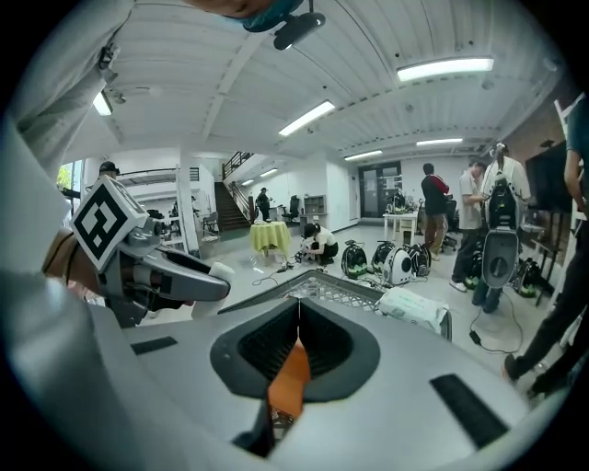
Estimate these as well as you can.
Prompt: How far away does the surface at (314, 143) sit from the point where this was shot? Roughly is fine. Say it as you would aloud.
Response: three hundred ninety-two centimetres

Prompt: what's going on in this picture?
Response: a fisheye view over a gray gripper shows a bright workshop-like room where several people are standing around and one is crouching near some black and white backpack-like gear on the floor.

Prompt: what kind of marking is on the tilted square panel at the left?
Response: a black and white square tag pattern

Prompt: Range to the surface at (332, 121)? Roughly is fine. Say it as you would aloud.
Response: two hundred forty-three centimetres

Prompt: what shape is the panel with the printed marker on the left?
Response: it's a square, tilted so it looks like a diamond.

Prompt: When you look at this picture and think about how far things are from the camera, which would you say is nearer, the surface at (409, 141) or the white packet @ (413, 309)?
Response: the white packet @ (413, 309)

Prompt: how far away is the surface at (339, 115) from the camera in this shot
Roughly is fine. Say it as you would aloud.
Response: two hundred twenty-eight centimetres

